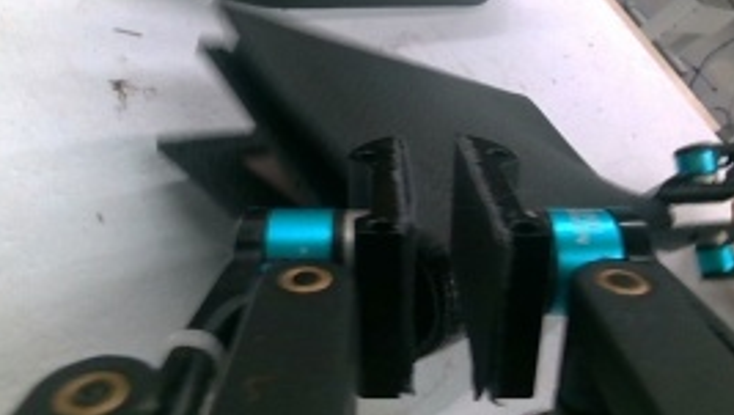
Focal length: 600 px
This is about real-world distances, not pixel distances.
As the crow flies, the point at 531,320 to the point at 732,147 is 8.6in.
Out of the point at 531,320 and the point at 647,372, the one further from the camera is the point at 531,320.
The straight-line distance between the point at 138,226 and the point at 498,193 is 4.0in.
The distance of the point at 647,372 from the point at 652,67 is about 20.6in.
By my estimate, the point at 105,141 is 6.2in from the camera.
Relative to the camera, the point at 732,147 is deeper than the point at 138,226 by 3.9in.
From the camera's viewpoint, the closer of the point at 498,193 and the point at 652,67 is the point at 498,193.
